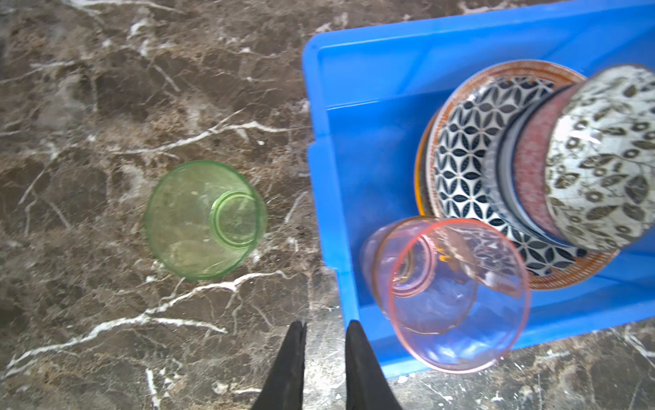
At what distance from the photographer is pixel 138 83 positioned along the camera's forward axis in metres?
0.265

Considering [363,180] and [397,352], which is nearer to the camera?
[397,352]

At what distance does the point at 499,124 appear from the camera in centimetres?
24.7

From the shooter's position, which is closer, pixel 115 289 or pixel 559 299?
pixel 559 299

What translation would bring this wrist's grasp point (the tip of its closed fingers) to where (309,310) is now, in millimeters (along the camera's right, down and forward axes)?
(-16, 60, 165)

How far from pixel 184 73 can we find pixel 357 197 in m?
0.243

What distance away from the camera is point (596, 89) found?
0.455 feet

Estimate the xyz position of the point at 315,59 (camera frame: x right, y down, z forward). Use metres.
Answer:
(-0.007, -0.104, 0.175)

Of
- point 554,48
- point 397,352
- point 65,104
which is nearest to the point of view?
point 397,352

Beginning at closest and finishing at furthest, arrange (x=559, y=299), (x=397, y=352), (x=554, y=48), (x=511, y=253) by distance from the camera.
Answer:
(x=511, y=253)
(x=397, y=352)
(x=559, y=299)
(x=554, y=48)

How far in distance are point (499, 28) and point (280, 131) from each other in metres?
0.217

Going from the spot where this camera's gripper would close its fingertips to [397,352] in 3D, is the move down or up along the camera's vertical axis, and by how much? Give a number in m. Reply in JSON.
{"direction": "down", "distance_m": 0.052}

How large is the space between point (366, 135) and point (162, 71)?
24.7cm

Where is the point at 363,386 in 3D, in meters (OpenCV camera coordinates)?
(0.011, 0.046, 0.063)

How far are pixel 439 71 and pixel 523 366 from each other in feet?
1.061

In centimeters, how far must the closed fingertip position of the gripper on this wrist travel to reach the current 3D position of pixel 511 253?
11.8

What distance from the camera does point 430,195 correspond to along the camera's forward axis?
0.684ft

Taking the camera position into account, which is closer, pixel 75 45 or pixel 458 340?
pixel 458 340

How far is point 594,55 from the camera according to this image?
0.835 ft

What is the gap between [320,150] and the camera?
0.171 meters

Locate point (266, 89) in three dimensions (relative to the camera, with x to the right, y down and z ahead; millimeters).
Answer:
(-68, -128, 271)

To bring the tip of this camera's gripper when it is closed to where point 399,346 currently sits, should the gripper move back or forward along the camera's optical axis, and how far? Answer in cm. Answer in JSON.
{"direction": "forward", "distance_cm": 8.2}

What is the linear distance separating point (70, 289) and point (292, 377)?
0.326m

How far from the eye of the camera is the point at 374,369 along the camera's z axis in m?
0.069

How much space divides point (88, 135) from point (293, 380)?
0.344 metres

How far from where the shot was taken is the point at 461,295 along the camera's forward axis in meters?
0.171

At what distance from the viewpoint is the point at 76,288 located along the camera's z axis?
249 millimetres
